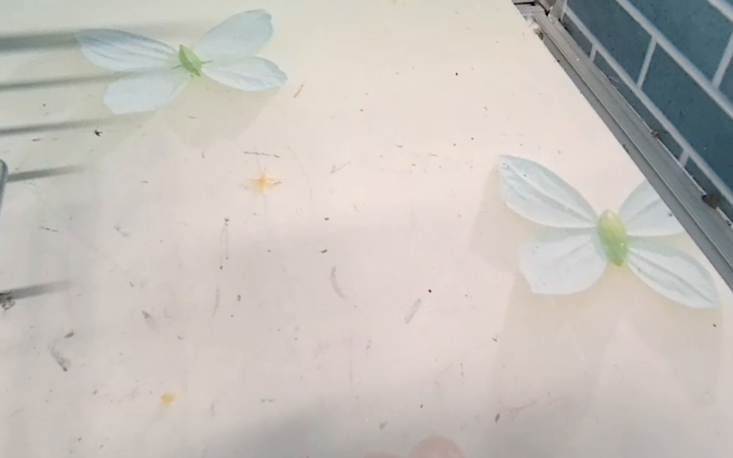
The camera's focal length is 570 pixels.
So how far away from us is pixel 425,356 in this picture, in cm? I'd say 20.9 centimeters.
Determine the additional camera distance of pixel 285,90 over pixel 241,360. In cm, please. Roughly 10.9 centimeters farther from the camera.
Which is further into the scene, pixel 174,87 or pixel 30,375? Farther: pixel 174,87
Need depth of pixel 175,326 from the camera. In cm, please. Pixel 175,326 sits about 22.1 centimeters away.
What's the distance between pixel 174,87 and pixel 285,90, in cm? Around 5.6 centimeters.
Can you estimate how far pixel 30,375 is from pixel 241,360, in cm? Close to 6.7 centimeters.
